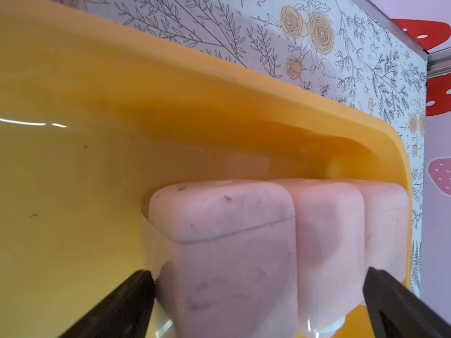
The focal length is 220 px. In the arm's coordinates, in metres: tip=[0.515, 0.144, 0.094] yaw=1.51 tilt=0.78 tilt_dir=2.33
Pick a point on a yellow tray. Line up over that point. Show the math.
Yellow tray: pixel (148, 114)
Where the gripper would land: (259, 285)
Offset right in the picture ≈ -0.039 m
Offset up in the picture ≈ 0.074 m
Picture right, in the arm's axes = (cos(yaw), sin(yaw)) = (cos(1.51), sin(1.51)) = (0.061, 0.998)
Picture up, in the arm's axes = (-sin(yaw), cos(yaw)) = (-0.998, 0.061)
Move = offset right · picture right + offset up · picture up = -0.039 · (0.061, 0.998) + 0.074 · (-0.998, 0.061) = (-0.076, -0.034) m
Goal = tip + move = (0.515, 0.144) + (-0.076, -0.034) = (0.439, 0.110) m
Distance to move = √((-0.076)² + (-0.034)²) = 0.083 m
Lined up before moving (within 0.02 m)? 0.083 ≥ 0.02, so no
